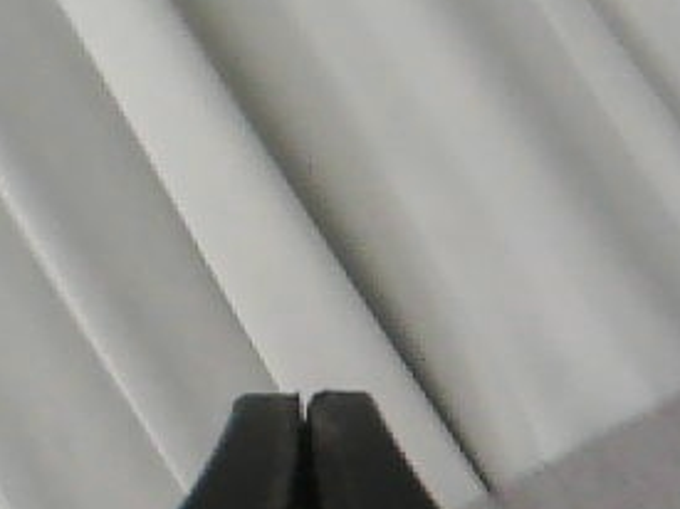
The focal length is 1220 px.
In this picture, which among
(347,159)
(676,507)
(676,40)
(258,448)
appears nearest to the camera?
(258,448)

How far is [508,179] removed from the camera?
2.659ft

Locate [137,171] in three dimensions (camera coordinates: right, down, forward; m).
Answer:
(-0.142, -0.058, 0.850)

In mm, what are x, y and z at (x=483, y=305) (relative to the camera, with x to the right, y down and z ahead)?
(97, 34, 835)

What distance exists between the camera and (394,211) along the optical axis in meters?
0.83

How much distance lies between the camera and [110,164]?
849mm

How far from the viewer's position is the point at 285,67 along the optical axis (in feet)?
2.71

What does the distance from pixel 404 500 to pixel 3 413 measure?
2.744ft

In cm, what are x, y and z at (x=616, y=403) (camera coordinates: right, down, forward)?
(18.3, 9.9, 82.4)

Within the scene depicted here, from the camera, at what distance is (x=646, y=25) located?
2.570 ft

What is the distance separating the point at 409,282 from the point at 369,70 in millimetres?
149

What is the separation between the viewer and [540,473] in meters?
0.82

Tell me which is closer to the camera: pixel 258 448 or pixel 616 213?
pixel 258 448

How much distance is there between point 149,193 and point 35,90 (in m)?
0.11

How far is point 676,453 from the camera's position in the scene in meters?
0.72

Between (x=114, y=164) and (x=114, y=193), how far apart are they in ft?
0.07

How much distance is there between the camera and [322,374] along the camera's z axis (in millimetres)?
842

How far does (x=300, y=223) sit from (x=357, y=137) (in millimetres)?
71

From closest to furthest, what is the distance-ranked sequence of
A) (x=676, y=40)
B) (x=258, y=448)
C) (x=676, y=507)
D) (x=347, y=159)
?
(x=258, y=448)
(x=676, y=507)
(x=676, y=40)
(x=347, y=159)

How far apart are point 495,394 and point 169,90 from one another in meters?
0.30

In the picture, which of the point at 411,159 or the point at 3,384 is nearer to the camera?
the point at 411,159

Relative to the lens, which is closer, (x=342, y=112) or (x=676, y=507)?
(x=676, y=507)

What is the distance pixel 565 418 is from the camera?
0.83 metres
